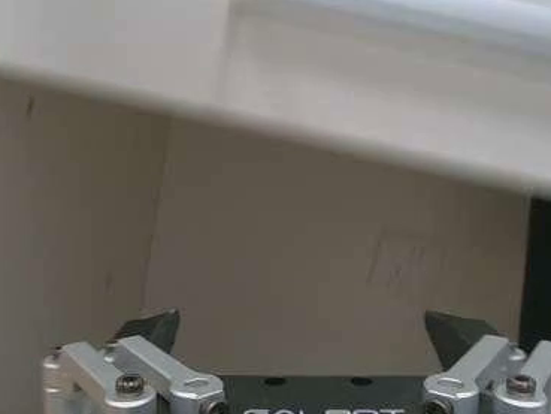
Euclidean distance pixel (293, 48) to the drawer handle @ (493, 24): 8 cm
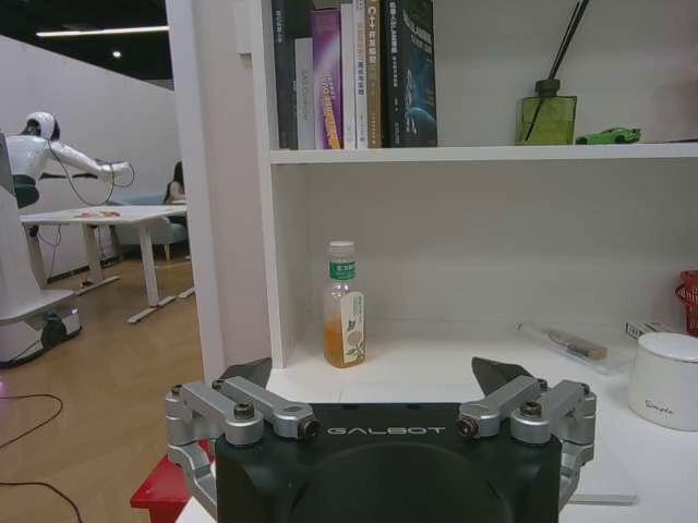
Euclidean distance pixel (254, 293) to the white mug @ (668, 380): 74 cm
